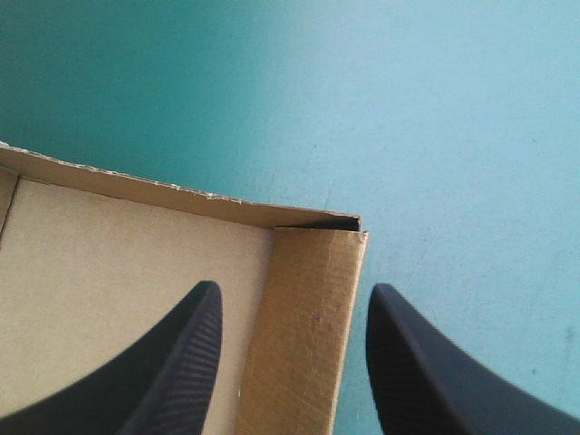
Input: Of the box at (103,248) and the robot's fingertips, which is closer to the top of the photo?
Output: the box at (103,248)
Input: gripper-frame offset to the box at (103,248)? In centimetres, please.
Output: 13.5 to the left / 7.6 down / 18.5 forward
